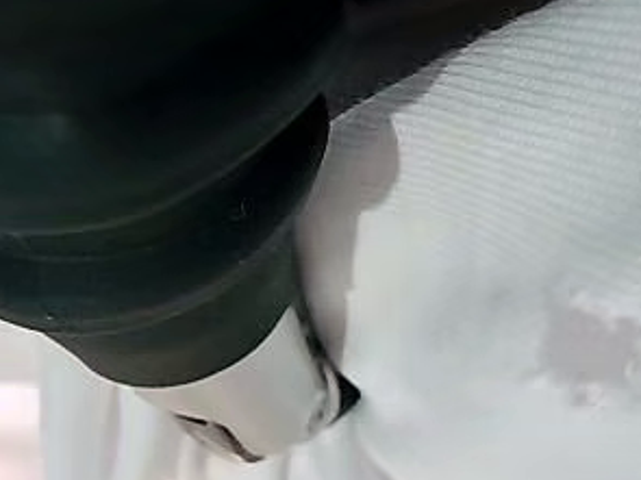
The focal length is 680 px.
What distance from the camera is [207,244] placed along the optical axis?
65 mm

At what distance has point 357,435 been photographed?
11.3 centimetres

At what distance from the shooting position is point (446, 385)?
8.9cm

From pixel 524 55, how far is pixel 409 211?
0.84 inches

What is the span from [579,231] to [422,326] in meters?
0.025

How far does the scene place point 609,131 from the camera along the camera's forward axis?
0.070 meters

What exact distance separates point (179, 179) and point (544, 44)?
0.129ft

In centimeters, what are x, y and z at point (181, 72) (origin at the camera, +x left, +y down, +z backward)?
(1.1, -1.3, -5.9)

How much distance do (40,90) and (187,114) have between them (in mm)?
11

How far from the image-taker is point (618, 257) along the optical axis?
7.1cm

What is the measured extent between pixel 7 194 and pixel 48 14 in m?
0.017

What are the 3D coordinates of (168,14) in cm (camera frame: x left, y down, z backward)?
(1.1, -1.7, -5.6)

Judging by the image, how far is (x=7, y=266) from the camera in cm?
6.8

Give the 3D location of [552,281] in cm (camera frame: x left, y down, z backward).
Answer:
(-2.6, 0.4, -7.4)

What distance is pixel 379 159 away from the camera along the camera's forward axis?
0.081 metres

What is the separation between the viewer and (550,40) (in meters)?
0.071

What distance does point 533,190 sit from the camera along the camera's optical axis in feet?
0.237
